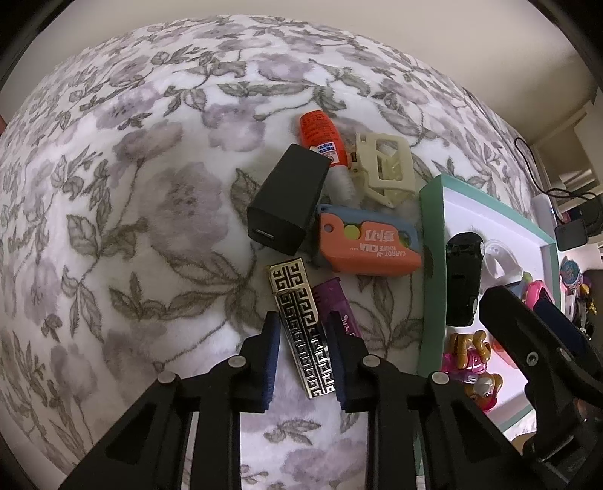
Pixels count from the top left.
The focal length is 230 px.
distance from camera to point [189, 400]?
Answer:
6.1 centimeters.
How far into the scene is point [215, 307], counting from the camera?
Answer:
12.8 centimeters.
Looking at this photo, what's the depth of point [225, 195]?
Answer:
14.4 centimeters.
